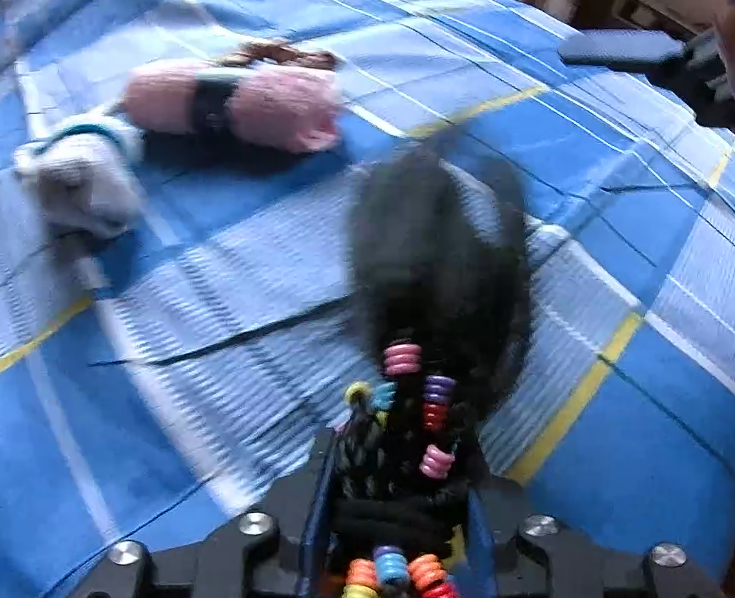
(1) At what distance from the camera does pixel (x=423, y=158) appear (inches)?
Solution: 5.4 in
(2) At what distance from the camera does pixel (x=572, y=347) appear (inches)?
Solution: 6.0 in
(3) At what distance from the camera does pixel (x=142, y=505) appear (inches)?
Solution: 4.2 in
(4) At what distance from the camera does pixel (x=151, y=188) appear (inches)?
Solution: 7.3 in
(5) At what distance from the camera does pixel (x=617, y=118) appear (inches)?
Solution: 11.2 in
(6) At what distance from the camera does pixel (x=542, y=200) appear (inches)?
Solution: 8.0 in
